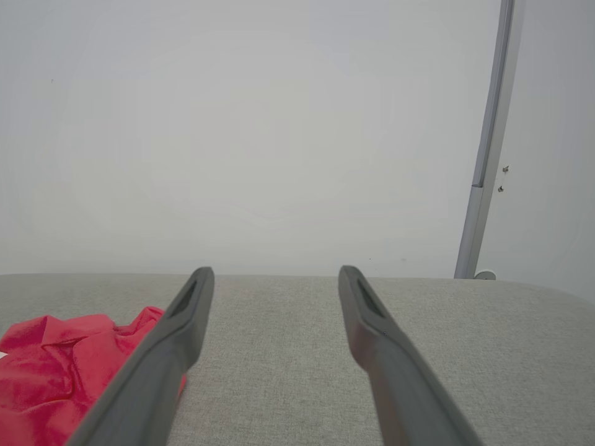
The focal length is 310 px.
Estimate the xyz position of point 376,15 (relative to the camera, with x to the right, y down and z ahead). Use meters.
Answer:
(0.128, -0.336, 0.505)

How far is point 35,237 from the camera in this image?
0.65 m

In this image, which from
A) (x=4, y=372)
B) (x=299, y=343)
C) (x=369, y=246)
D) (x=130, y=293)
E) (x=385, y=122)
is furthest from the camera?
(x=369, y=246)

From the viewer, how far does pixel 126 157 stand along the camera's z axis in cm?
58.6

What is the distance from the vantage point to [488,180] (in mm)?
628

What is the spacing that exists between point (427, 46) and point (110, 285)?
645mm

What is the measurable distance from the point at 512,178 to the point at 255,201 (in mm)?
510

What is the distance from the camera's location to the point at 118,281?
47.9cm

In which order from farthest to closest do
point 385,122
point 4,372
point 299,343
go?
point 385,122 > point 299,343 > point 4,372

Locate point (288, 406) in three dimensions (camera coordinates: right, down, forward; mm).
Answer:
(-8, 162, 270)

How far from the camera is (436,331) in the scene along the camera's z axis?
362mm

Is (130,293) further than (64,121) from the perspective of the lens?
No

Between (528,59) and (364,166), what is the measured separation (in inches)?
13.17

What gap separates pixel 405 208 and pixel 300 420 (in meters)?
0.45

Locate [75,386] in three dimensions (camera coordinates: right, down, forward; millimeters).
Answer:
(-183, 136, 235)

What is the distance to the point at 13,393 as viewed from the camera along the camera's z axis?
0.679 ft

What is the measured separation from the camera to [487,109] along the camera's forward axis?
567mm

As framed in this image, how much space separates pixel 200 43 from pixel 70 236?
0.50 metres

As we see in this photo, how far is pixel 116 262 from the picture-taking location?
2.190 feet

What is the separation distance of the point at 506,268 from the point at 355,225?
36.1cm

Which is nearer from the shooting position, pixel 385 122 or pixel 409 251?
pixel 385 122

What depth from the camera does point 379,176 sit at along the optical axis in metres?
0.59
